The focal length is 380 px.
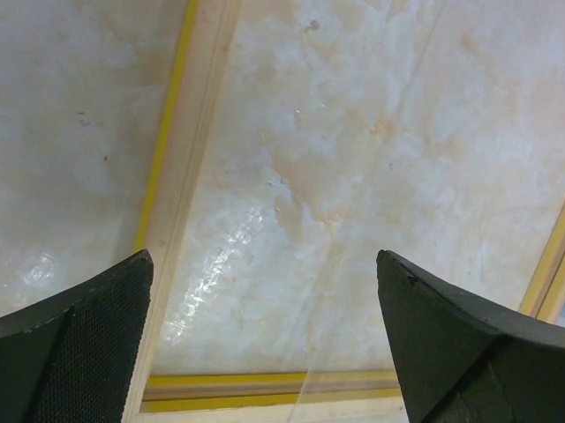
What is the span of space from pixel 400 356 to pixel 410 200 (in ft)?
0.434

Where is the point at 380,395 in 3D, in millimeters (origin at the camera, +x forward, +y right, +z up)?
(271, 69, -130)

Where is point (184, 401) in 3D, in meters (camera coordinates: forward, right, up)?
(0.198, -0.052, -0.101)

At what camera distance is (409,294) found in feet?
0.383

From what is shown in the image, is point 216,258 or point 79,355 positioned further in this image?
point 216,258

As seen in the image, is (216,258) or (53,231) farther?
(216,258)

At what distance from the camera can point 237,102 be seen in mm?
174

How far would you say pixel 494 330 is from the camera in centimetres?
7.6

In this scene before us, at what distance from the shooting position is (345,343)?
248 mm

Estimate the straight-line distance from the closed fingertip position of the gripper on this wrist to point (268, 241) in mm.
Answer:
53

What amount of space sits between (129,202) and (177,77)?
5.8 centimetres

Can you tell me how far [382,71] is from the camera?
0.203 meters

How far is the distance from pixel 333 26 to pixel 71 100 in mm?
123

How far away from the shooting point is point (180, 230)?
17.9 centimetres

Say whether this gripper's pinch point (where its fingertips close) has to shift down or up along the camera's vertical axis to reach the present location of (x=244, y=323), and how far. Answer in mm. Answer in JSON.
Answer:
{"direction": "down", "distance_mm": 43}

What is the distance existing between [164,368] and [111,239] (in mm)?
77

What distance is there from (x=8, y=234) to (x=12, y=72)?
0.207ft

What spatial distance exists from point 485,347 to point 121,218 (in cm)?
14.4

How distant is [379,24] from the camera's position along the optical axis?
195 mm

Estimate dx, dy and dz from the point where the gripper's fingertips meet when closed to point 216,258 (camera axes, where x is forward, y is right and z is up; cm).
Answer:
(4.2, -2.6, -0.4)

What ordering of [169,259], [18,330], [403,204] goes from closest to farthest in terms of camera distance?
[18,330] → [169,259] → [403,204]

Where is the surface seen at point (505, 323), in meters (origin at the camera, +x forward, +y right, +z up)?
(0.081, 0.046, -0.023)

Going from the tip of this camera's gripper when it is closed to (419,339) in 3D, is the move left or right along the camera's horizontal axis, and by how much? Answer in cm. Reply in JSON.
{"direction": "right", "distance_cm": 4.6}

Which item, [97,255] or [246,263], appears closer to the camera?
[97,255]

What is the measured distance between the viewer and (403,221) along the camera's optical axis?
24.0 cm

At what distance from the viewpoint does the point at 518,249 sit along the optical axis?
301 mm

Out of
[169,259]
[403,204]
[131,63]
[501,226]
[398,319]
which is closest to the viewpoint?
[398,319]
